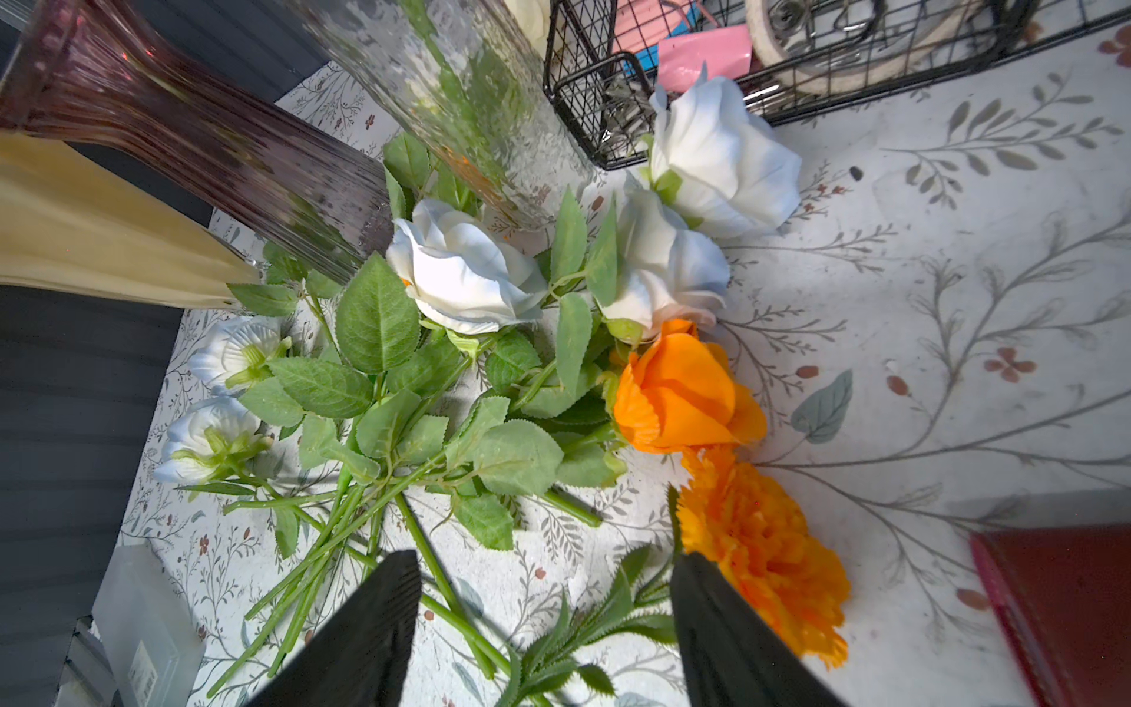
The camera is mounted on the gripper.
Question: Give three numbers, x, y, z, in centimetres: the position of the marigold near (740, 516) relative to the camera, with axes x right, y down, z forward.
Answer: (6.8, 5.6, 14.0)

